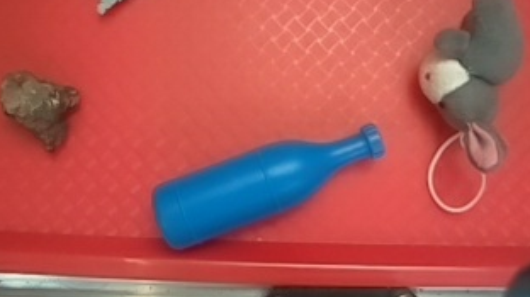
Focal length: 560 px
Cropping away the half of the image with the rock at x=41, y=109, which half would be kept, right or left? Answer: Right.
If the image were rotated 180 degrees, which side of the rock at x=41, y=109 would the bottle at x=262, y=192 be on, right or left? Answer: Left.
